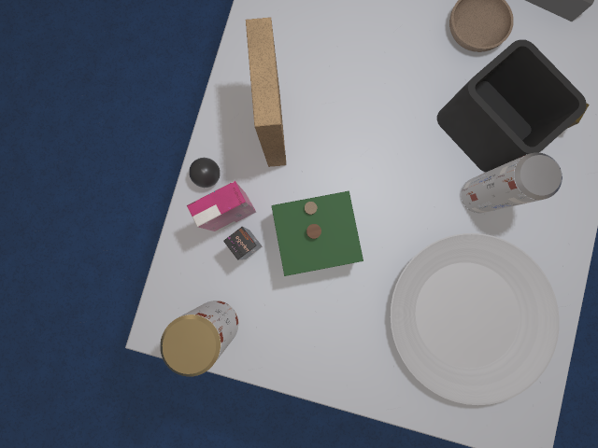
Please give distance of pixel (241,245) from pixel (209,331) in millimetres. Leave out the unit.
110
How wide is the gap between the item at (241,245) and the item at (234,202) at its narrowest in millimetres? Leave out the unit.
19
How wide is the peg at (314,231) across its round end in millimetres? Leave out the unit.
18
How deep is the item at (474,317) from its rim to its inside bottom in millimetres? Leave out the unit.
21
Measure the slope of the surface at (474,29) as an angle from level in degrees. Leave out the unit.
0
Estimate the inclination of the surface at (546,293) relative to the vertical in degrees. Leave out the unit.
59
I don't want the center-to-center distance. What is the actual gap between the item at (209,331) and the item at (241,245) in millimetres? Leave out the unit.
68
